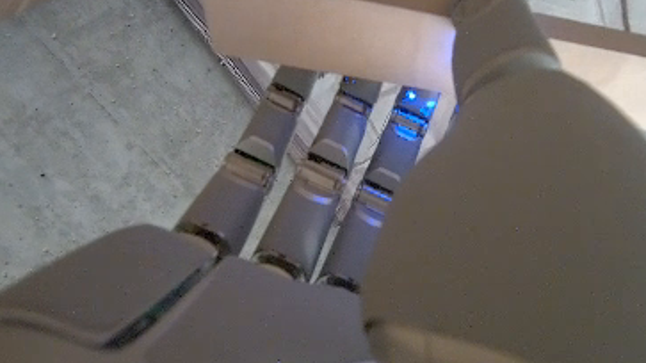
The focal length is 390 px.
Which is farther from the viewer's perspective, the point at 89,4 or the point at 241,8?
the point at 89,4

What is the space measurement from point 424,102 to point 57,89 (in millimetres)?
587

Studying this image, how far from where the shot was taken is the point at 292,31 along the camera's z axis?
134 mm

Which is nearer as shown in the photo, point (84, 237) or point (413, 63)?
point (413, 63)

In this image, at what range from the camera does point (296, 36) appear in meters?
0.14

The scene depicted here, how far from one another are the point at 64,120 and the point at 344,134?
1.848 ft

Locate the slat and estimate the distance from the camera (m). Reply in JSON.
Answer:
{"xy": [333, 20], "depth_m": 0.127}

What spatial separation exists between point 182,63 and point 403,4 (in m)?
0.68

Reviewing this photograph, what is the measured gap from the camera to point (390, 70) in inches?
5.29

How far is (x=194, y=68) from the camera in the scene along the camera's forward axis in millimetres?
746

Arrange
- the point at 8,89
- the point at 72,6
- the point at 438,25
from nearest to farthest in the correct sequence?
the point at 438,25 → the point at 8,89 → the point at 72,6

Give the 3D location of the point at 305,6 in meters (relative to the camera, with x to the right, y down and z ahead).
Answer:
(-0.005, -0.051, 0.126)

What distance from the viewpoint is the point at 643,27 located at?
0.41 meters

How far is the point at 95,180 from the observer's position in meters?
0.59

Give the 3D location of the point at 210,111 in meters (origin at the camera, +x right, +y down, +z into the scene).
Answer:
(-0.197, -0.117, 0.755)

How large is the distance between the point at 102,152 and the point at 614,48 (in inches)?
24.81

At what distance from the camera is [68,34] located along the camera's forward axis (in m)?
0.60

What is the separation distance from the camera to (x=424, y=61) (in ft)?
0.42
